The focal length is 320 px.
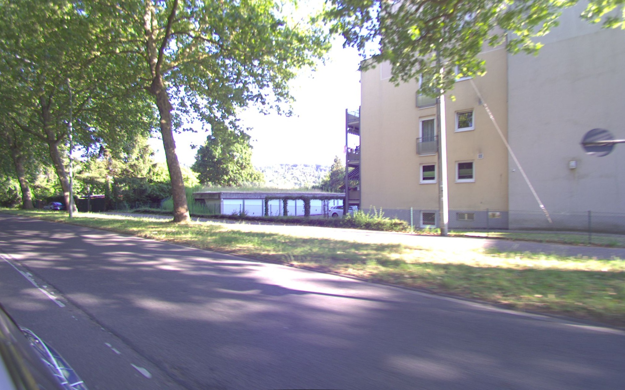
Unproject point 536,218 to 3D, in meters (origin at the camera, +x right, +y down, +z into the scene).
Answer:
(10.20, 1.07, 14.48)

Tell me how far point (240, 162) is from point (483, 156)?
146ft

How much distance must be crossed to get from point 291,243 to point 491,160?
41.3ft

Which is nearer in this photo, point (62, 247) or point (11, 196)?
point (62, 247)

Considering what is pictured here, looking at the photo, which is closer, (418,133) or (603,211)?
(603,211)

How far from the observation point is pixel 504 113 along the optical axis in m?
16.4

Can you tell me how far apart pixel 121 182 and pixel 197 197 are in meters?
9.10

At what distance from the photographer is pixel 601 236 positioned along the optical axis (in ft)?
40.1

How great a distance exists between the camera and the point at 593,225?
13237mm

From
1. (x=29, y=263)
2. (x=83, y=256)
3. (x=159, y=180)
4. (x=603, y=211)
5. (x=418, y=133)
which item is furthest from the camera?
(x=159, y=180)

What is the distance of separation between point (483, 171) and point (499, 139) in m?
1.68

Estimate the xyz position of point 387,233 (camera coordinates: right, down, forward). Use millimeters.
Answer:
(3379, 1641, 13671)

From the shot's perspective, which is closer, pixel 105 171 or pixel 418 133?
pixel 418 133

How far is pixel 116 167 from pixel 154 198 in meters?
5.88

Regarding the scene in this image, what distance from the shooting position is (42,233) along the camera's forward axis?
44.6 ft

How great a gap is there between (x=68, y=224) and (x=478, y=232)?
21025mm

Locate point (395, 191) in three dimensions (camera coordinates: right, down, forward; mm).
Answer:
(5444, -148, 20201)

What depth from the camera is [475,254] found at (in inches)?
297

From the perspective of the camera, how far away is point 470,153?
685 inches

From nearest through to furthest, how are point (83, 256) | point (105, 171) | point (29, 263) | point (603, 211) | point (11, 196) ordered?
1. point (29, 263)
2. point (83, 256)
3. point (603, 211)
4. point (105, 171)
5. point (11, 196)

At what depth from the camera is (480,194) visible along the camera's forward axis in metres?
17.1

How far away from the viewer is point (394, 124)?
20.2m

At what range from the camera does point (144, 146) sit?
3954 cm
